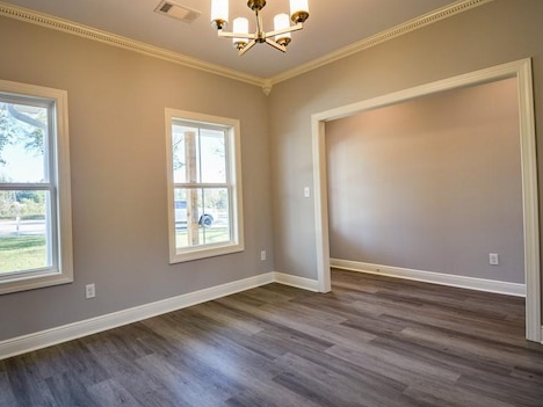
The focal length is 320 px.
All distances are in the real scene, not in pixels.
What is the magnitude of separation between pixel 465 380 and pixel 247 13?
318 centimetres

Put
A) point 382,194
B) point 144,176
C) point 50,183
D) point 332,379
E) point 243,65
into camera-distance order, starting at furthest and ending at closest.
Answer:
point 382,194 > point 243,65 > point 144,176 > point 50,183 > point 332,379

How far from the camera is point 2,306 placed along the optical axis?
2330mm

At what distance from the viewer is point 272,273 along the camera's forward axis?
4.57 meters

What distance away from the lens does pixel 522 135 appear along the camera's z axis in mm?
2744

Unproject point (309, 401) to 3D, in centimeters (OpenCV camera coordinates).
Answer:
(21, 115, 194)

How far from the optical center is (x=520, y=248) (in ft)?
12.8

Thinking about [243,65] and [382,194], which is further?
[382,194]

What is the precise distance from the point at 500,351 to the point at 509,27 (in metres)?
2.49

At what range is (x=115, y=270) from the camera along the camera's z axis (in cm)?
297

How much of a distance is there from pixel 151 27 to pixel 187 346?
2832 mm

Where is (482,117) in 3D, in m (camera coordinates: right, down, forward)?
(2.46, -1.02, 4.11)

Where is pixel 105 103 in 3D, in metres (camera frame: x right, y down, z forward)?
(-1.59, -0.95, 2.90)

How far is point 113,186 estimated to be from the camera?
116 inches

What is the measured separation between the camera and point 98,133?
2844 mm

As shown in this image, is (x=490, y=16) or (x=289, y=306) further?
(x=289, y=306)

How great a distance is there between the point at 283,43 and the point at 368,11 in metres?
1.19

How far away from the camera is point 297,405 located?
190 cm

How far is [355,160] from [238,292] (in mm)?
2731

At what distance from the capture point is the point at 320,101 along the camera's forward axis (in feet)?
13.0

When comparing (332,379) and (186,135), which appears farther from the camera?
(186,135)

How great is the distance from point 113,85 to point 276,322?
9.10ft

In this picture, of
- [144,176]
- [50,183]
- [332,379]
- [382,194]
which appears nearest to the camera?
[332,379]
